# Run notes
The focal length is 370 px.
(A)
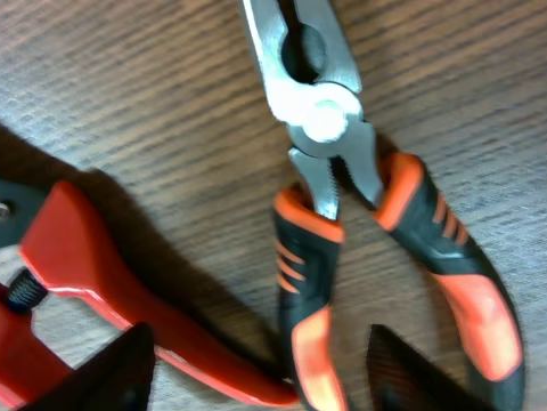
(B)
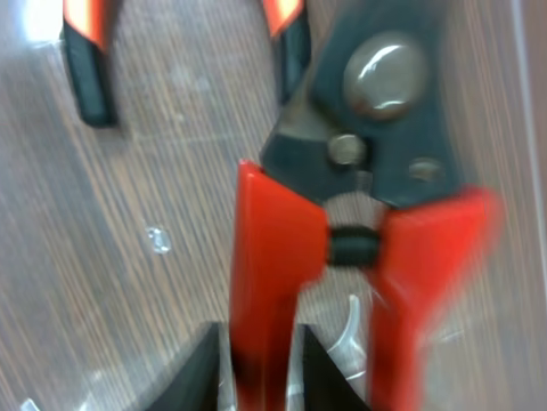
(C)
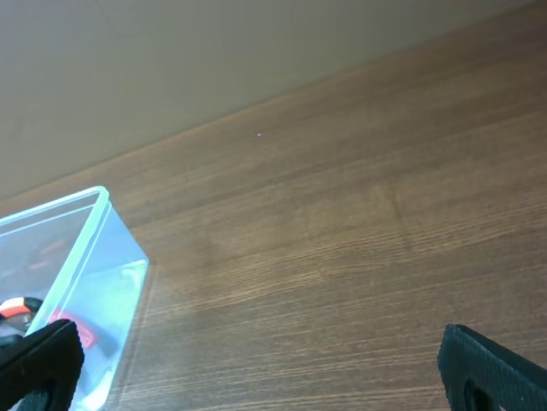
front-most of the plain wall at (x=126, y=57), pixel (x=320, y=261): pixel (x=320, y=261)
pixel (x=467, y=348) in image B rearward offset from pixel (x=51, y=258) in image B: 44 mm
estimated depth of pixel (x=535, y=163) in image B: 174 mm
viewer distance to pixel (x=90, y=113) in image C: 613 mm
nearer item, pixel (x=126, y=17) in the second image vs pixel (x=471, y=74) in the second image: pixel (x=126, y=17) in the second image
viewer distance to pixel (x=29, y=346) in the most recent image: 74 mm
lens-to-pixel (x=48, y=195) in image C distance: 637 mm
